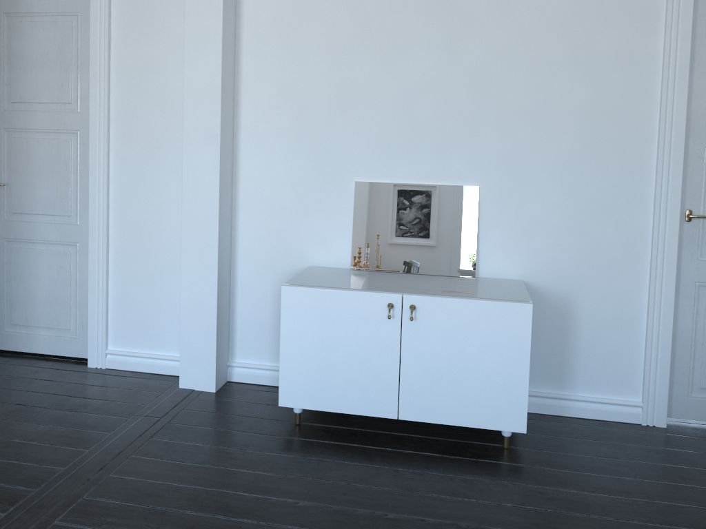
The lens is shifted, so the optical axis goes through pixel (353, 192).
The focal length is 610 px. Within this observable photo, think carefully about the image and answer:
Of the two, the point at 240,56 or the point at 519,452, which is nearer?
the point at 519,452

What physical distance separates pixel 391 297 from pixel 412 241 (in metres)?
0.57

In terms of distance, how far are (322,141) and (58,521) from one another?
2.17 m

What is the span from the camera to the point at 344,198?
3.50 m

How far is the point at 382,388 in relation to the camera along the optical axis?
2.94 metres

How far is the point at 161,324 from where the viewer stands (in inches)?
148

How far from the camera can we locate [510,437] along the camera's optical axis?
3038 mm

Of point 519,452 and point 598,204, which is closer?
point 519,452

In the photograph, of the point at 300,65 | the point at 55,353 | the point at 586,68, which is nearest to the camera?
the point at 586,68

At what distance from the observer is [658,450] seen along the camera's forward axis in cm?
295

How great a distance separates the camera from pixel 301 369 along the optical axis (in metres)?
3.01

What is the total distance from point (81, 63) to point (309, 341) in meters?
2.30

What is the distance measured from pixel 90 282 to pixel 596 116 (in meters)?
3.14

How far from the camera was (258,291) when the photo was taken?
3.62 meters

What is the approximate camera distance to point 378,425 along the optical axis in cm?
313

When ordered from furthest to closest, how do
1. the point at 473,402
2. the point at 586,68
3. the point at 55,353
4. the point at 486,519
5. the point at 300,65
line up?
the point at 55,353 → the point at 300,65 → the point at 586,68 → the point at 473,402 → the point at 486,519

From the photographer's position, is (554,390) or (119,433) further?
(554,390)

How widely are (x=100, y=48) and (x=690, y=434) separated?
3.95 metres

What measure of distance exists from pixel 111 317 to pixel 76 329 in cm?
31

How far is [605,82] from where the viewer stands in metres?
3.21

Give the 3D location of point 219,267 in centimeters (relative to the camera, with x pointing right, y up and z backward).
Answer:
(-76, -43, -347)

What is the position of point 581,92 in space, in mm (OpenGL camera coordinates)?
(1216, 530, -3230)

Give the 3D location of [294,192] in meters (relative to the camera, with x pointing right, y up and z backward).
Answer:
(-0.34, 0.00, -3.55)
